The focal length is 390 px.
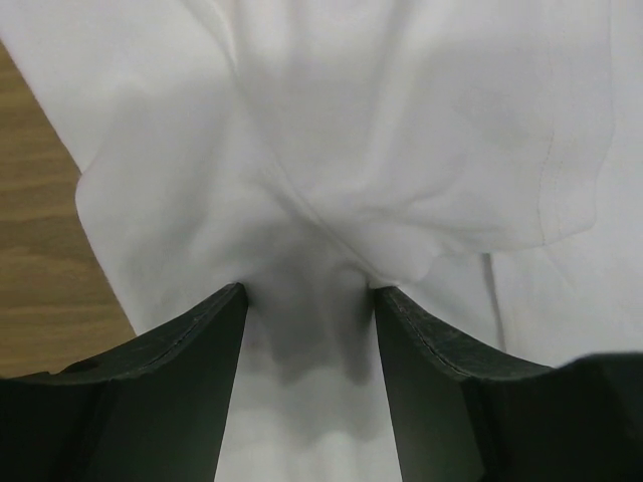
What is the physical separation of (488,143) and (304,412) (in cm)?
13.0

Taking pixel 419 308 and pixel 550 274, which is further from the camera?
pixel 550 274

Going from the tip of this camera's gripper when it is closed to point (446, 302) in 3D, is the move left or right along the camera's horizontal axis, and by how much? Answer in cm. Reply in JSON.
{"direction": "right", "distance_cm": 5.4}

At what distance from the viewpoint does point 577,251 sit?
0.152 metres

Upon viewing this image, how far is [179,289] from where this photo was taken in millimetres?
156

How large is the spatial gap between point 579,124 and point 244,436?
18.1cm

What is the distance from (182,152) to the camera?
14.5cm

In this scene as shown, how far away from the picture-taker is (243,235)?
0.496 feet

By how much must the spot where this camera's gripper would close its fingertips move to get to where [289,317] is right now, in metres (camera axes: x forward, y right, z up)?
(0.009, -0.008, -0.012)

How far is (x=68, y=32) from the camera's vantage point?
0.449 ft

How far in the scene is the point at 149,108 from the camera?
0.474 ft

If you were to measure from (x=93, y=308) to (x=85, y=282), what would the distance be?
0.011 metres

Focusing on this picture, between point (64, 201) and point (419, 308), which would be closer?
point (419, 308)

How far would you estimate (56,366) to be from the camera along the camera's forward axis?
159mm

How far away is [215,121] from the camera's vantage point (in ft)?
0.475

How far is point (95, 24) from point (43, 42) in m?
0.019

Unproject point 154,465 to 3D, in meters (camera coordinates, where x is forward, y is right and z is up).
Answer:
(0.075, -0.033, -0.042)

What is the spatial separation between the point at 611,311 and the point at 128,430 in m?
0.173

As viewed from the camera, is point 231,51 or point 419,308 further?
point 231,51

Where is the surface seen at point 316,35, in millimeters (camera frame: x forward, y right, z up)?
(136, -3, 74)

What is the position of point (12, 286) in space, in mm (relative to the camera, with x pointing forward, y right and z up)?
(152, -122, -16)

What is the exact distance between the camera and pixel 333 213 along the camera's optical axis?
0.488 feet

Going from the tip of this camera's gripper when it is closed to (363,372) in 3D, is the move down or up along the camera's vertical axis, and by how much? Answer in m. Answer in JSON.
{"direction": "down", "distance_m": 0.035}

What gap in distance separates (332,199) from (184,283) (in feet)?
0.220

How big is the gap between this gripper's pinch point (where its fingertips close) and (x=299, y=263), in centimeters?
1.1
